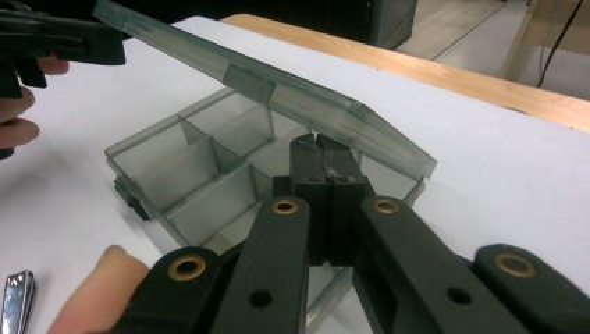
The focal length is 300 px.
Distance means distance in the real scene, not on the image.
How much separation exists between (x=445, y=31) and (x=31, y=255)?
253.1cm

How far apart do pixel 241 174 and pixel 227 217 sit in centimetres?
3.5

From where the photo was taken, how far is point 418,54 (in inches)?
75.18

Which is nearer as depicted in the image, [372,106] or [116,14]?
[116,14]

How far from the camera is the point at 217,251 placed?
8.09 inches

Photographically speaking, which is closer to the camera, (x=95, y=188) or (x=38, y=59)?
(x=38, y=59)

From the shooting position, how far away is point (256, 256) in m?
0.06

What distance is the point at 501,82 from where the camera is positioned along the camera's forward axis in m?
0.38

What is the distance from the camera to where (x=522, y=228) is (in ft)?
0.67

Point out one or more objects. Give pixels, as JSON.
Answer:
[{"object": "lid", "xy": [278, 86]}]

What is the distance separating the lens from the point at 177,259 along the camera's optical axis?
0.06 m

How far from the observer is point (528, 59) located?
150.1cm

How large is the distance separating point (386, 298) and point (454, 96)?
1.037 feet

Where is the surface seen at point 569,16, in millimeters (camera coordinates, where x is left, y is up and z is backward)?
(-978, 536, -1072)

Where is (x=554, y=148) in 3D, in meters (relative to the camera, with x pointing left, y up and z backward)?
(-0.223, 0.016, -0.258)

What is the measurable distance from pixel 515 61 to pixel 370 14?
68.6 centimetres

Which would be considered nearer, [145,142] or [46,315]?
[46,315]

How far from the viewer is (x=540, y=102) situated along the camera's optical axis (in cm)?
34.3
